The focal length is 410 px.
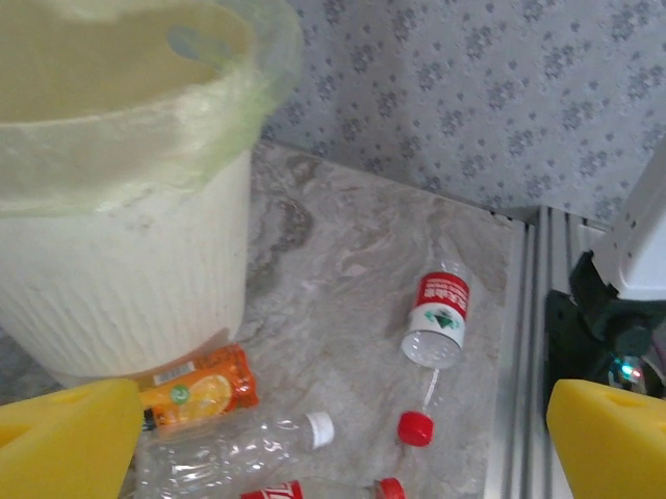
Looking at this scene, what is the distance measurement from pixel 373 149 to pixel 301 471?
0.58 m

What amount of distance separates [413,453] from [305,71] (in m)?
0.63

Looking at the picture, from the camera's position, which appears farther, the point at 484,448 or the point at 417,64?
the point at 417,64

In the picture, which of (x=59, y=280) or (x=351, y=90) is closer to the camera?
(x=59, y=280)

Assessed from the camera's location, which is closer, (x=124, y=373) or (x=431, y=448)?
(x=124, y=373)

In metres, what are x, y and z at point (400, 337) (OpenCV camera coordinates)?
(0.073, 0.103, 0.482)

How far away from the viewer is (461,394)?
0.44 m

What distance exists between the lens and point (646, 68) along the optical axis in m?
0.55

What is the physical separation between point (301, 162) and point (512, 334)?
44.0cm

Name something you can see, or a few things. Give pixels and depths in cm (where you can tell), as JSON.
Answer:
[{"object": "red-labelled bottle", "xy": [437, 313], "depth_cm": 43.4}, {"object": "white-capped clear bottle", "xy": [240, 448]}, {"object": "orange-labelled bottle", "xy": [199, 388], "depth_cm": 34.9}]

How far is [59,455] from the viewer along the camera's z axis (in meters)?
0.07

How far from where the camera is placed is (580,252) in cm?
63.4

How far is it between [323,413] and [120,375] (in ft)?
0.60

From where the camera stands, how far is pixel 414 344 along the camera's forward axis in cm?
43.5

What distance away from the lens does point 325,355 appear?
45.4 cm

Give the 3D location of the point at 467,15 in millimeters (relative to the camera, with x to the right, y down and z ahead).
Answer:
(187, -339, 583)

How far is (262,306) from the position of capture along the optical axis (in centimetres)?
49.2

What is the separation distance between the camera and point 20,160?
0.18 m
